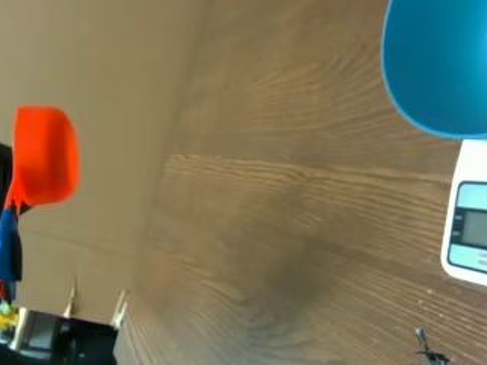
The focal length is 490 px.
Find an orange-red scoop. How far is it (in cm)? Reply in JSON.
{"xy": [44, 140], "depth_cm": 29.0}
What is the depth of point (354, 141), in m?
0.460
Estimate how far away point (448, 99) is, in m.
0.282
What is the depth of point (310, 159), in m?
0.519
